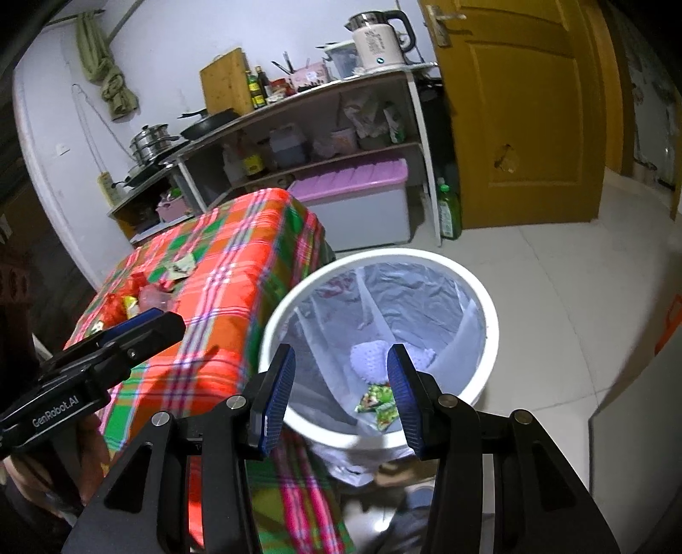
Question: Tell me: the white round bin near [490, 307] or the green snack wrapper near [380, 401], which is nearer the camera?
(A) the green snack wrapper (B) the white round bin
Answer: (B) the white round bin

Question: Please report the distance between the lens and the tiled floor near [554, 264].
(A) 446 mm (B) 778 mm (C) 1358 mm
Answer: (B) 778 mm

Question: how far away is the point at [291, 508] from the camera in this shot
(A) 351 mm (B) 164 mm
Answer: (B) 164 mm

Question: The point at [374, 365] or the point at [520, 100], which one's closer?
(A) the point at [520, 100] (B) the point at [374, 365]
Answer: (B) the point at [374, 365]

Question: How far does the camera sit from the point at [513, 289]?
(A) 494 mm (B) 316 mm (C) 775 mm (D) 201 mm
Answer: (C) 775 mm

